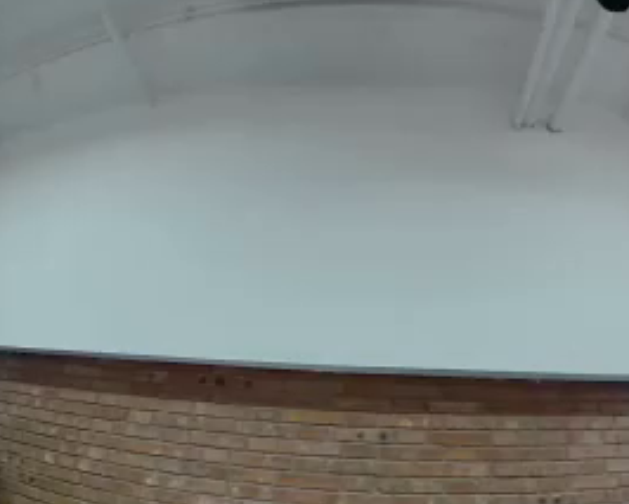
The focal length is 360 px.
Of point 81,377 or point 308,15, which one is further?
point 308,15

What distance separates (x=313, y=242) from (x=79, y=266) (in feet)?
3.878

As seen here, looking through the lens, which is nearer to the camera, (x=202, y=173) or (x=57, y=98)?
(x=202, y=173)

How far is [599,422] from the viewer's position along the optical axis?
3.463 ft

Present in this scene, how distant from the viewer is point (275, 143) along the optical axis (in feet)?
6.267

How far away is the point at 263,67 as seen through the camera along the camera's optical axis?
220.8 centimetres

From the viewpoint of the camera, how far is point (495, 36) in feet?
5.907

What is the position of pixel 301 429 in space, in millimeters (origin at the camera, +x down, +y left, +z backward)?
(659, 60, -1230)

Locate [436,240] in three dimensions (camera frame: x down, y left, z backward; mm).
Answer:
(-62, -502, -1458)

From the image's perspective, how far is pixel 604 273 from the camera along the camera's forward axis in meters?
1.275

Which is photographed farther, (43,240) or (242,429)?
(43,240)

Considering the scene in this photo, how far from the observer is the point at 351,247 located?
148.8 centimetres

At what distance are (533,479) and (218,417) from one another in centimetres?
125.7

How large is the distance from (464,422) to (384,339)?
449mm

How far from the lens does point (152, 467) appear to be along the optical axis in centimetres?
122.0

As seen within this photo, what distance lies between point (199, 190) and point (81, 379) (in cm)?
106.9

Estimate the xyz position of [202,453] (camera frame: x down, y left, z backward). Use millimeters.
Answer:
(759, 461, -1228)

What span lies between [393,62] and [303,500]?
7.531 ft

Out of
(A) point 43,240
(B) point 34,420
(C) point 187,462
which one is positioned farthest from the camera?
(A) point 43,240

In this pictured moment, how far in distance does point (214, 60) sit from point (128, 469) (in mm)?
2271

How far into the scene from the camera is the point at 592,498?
35.46 inches

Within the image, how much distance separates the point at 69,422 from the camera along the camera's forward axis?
1.382 meters

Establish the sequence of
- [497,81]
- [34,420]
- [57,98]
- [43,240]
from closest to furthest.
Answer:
[34,420] < [43,240] < [497,81] < [57,98]
